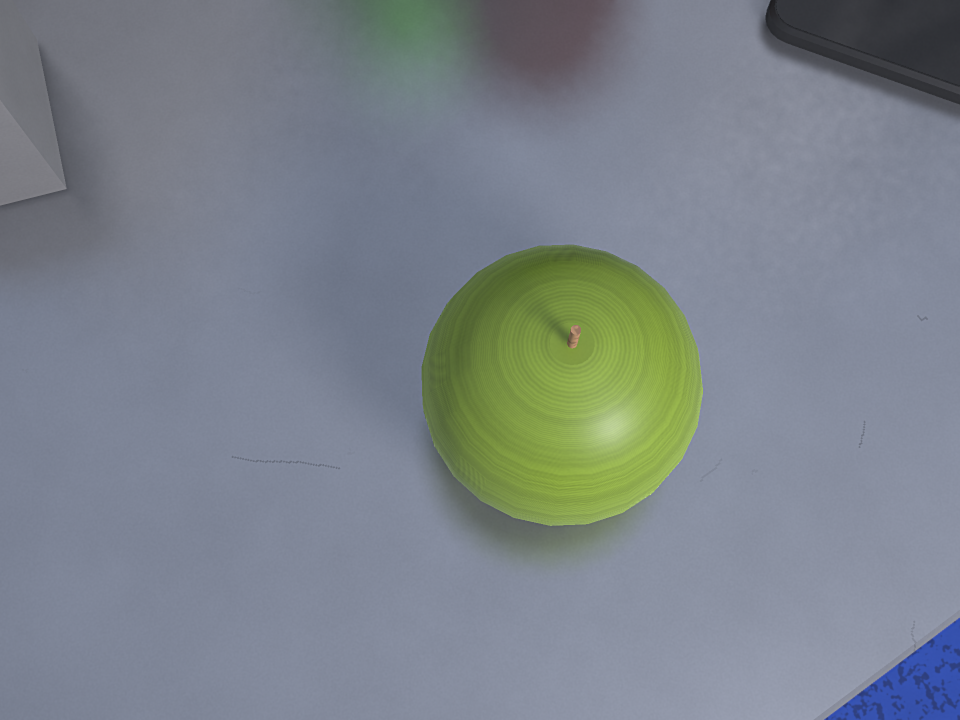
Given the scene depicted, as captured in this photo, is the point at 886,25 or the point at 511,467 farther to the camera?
the point at 886,25

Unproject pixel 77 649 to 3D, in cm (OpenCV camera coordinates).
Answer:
(-11.6, 8.3, 32.3)

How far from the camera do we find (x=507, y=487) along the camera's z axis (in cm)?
28.8

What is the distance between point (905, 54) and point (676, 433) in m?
0.176

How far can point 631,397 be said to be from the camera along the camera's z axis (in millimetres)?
278

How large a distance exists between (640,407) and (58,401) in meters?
0.182

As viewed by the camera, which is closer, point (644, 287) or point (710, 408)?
point (644, 287)

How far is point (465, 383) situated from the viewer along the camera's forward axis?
28.4 cm

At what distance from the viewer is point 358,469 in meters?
0.340

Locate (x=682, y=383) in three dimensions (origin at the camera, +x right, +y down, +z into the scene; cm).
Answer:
(5.2, 0.6, 28.7)

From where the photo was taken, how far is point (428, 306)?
356 millimetres

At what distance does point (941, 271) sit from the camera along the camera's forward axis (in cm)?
36.2

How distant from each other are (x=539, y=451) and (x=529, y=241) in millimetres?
105

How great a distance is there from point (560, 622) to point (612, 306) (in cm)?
10.0

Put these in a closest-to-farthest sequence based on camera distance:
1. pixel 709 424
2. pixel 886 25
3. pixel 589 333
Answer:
pixel 589 333 → pixel 709 424 → pixel 886 25

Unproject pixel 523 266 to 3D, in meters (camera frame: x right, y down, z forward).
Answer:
(0.011, -0.024, 0.293)

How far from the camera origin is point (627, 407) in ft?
0.910

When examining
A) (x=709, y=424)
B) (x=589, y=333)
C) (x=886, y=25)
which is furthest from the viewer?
(x=886, y=25)

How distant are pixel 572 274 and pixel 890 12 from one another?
0.177 m

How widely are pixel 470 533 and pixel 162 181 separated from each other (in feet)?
0.503

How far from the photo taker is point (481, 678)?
1.055 feet

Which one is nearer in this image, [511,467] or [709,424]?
[511,467]

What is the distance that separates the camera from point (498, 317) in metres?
0.284
